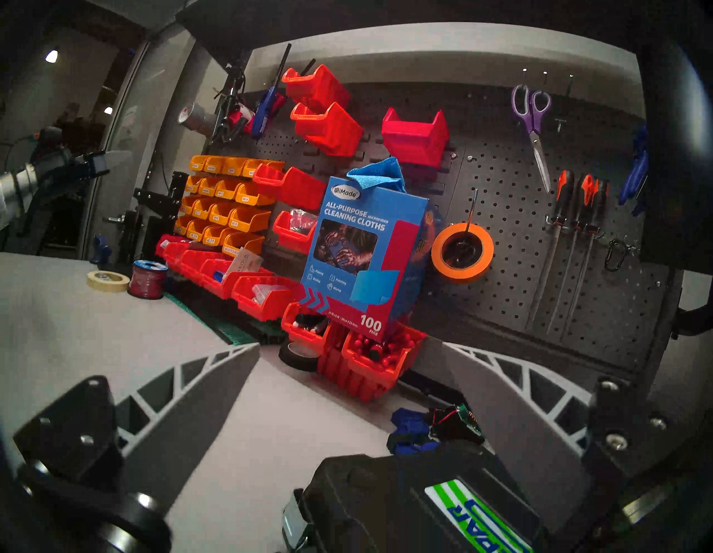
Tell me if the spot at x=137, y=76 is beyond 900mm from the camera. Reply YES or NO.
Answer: YES
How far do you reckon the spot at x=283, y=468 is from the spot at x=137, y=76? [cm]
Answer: Best guess: 254.1cm.
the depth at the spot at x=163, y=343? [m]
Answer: Approximately 0.498m.
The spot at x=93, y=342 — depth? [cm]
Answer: It's roughly 39.6cm from the lens.
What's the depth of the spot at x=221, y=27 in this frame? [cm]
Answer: Maybe 74.2cm.
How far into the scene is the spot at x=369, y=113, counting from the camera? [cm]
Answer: Around 67.0cm.
